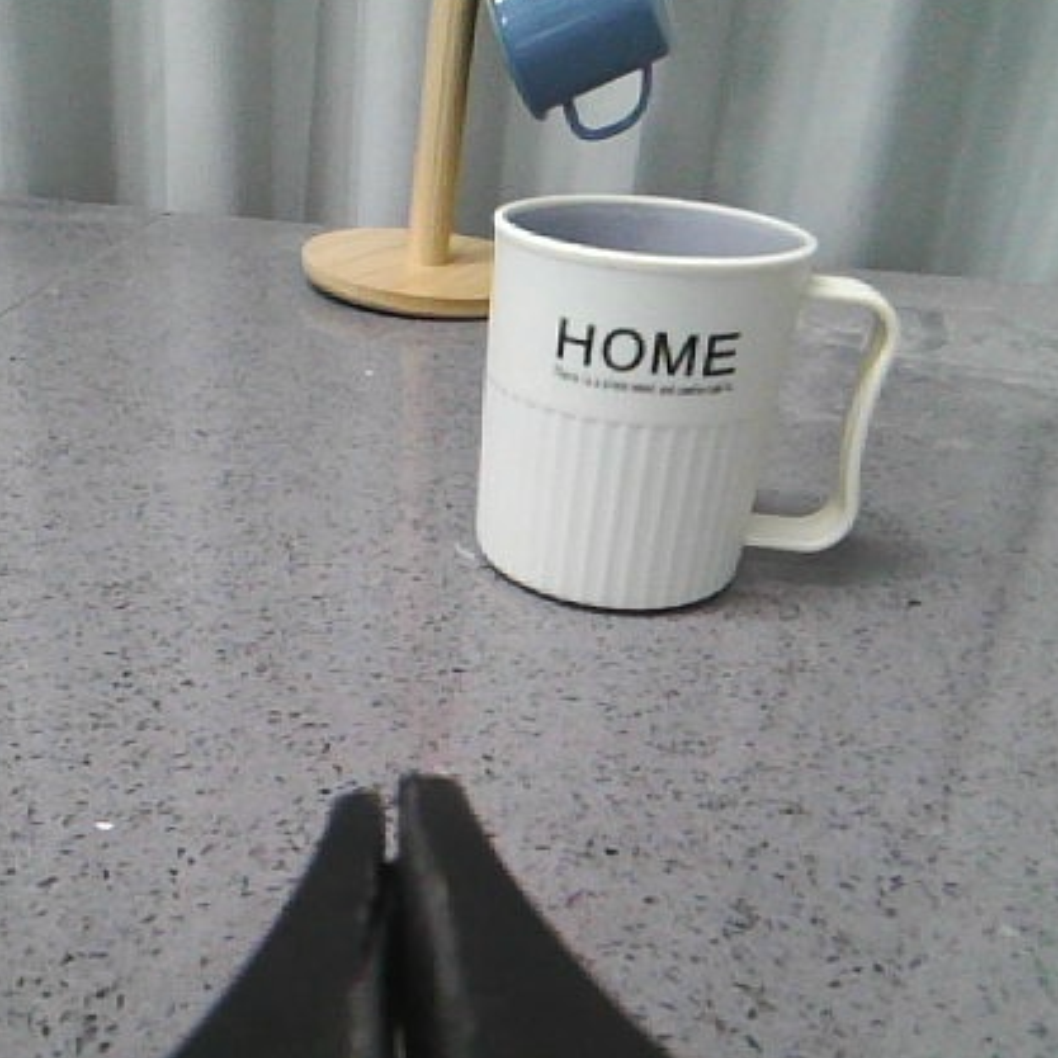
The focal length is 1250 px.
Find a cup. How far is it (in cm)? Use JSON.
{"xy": [650, 404], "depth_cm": 30.7}
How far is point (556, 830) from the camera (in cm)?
25.1
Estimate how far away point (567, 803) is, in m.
0.259
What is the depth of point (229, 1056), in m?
0.072
